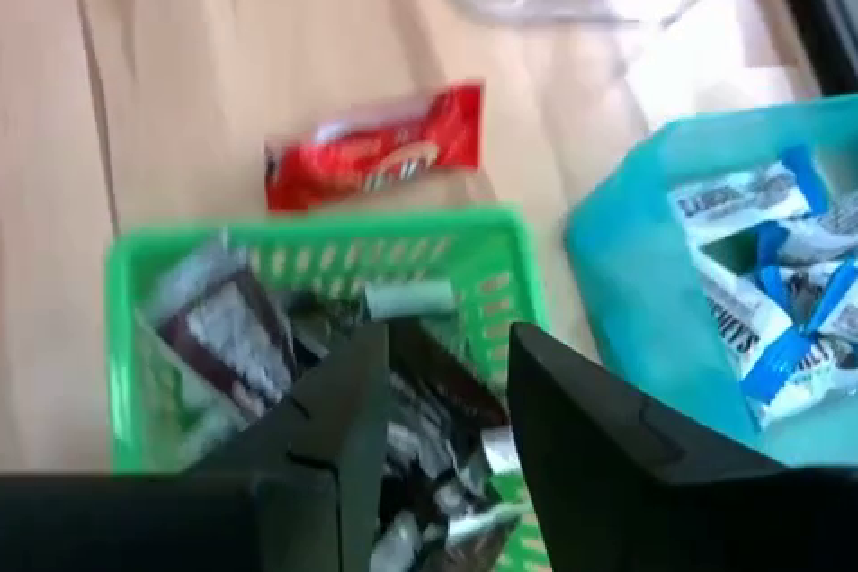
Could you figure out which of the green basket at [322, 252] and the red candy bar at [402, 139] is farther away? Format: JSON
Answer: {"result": "red candy bar"}
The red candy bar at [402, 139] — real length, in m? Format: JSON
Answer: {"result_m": 0.081}
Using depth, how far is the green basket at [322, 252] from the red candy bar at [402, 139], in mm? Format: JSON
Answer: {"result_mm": 66}
